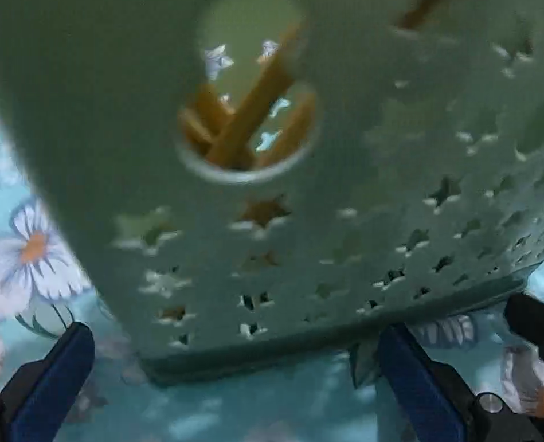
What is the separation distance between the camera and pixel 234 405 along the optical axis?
0.103m

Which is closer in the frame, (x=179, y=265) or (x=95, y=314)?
(x=179, y=265)

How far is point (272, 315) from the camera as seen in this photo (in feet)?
0.289

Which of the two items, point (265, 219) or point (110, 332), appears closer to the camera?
point (265, 219)

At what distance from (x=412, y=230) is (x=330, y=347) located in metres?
0.059

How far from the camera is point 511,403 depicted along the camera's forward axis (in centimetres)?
10.2

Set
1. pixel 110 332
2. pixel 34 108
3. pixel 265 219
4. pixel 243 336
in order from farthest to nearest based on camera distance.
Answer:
1. pixel 110 332
2. pixel 243 336
3. pixel 265 219
4. pixel 34 108

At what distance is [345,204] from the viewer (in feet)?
0.205

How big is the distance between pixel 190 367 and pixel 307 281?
52 millimetres

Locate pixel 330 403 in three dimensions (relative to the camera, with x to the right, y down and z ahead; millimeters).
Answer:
(21, 60, 106)

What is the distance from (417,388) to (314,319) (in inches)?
1.52

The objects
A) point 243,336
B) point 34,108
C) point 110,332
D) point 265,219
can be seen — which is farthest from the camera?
point 110,332

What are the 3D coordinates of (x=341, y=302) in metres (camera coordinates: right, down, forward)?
(0.019, 0.022, 0.092)

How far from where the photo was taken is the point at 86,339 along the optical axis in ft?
0.336

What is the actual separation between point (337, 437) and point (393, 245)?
6.7cm

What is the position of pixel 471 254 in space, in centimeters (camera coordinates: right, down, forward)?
(6.0, 0.9, 9.3)

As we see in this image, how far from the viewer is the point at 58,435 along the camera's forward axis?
0.282 feet

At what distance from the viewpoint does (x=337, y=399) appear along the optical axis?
106 mm

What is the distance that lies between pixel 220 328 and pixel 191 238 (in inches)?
1.45

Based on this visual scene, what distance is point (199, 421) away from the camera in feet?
0.322

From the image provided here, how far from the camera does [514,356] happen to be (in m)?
0.114
